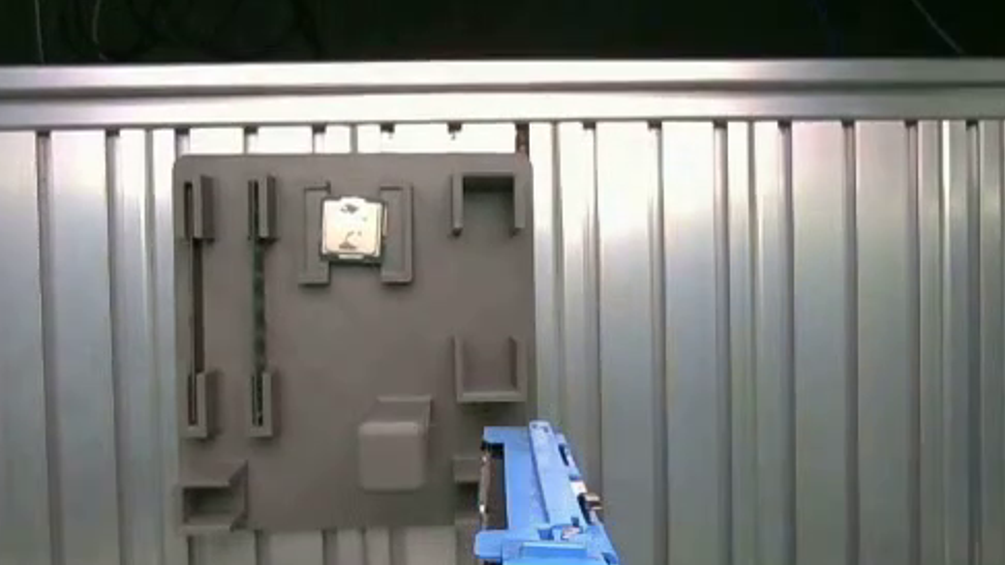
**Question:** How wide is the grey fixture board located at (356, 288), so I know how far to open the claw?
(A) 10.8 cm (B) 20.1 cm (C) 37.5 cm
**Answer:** B

